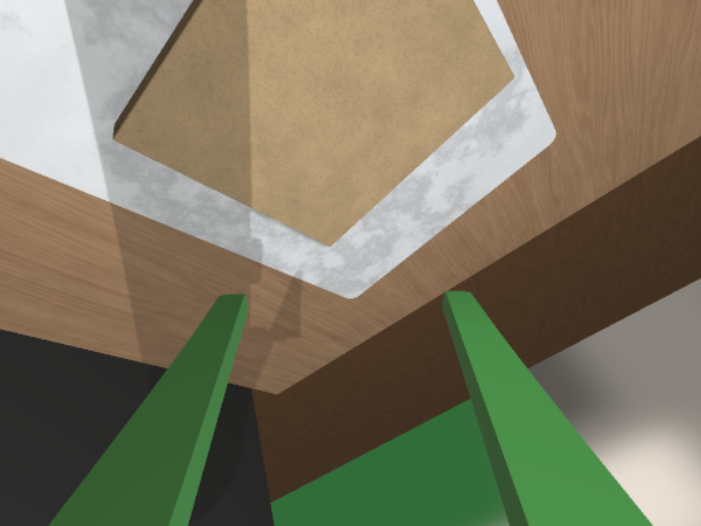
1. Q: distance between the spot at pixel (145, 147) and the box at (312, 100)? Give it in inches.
About 5.4 inches, straight-line.
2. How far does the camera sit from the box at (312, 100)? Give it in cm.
Looks like 32.0 centimetres.
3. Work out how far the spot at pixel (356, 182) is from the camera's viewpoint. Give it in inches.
About 15.8 inches from the camera.
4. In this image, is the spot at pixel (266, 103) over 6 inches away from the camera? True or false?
True.
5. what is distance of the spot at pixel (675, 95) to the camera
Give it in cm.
Looks like 49.4 centimetres.
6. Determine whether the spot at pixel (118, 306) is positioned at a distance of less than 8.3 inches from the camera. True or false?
False.
